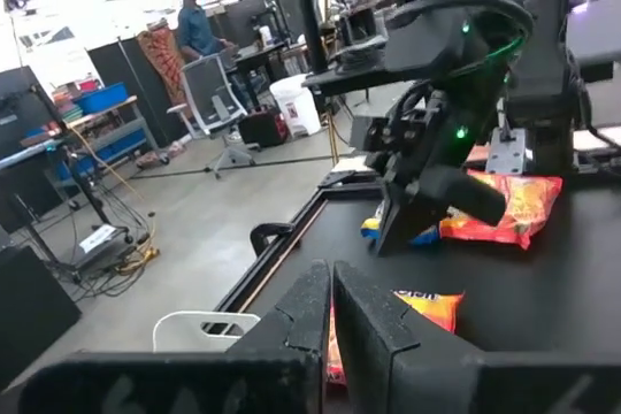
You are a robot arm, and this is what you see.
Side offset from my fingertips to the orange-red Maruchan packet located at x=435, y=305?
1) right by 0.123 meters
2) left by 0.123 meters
1

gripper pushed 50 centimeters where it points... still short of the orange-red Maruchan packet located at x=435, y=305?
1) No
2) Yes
1

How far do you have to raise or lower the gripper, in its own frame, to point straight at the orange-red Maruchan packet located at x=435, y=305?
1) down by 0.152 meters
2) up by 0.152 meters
1

